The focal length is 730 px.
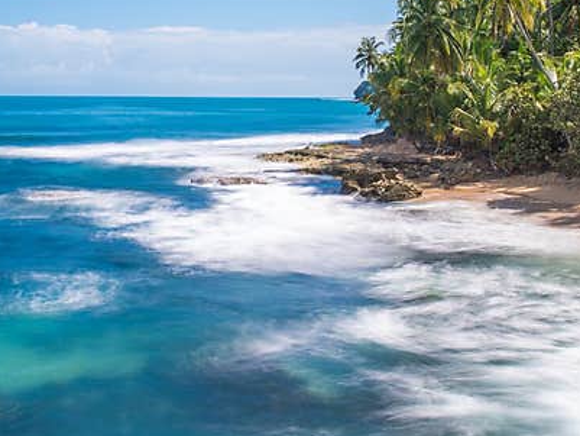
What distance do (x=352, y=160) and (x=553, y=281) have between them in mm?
31507

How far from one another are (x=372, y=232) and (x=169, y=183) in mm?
20402

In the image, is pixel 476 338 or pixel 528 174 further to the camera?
pixel 528 174

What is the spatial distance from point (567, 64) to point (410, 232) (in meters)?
14.1

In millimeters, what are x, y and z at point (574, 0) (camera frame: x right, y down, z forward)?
(15380, -11711, 38550)

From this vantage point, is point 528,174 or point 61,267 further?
point 528,174

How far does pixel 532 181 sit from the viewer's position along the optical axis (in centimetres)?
3192

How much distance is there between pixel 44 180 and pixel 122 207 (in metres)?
14.5

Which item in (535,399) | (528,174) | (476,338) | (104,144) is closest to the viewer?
(535,399)

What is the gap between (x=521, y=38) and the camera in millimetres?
42901

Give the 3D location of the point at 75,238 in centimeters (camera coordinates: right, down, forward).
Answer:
(-747, 69, 2605)

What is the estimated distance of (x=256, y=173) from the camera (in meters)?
45.2

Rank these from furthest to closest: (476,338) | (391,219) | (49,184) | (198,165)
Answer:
(198,165) → (49,184) → (391,219) → (476,338)

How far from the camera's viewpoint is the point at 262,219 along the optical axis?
28462mm

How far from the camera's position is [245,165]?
50800mm

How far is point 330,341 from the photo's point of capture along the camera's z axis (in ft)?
45.4

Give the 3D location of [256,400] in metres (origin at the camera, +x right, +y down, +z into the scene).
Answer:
(-0.49, 2.75, 11.18)

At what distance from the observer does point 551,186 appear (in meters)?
30.2

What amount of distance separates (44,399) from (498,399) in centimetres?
695

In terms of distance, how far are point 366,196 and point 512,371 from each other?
21.1 m

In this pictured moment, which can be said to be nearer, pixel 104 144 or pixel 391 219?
pixel 391 219

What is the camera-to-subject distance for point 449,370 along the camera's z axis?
12072 mm

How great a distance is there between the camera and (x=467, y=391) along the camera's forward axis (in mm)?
11141
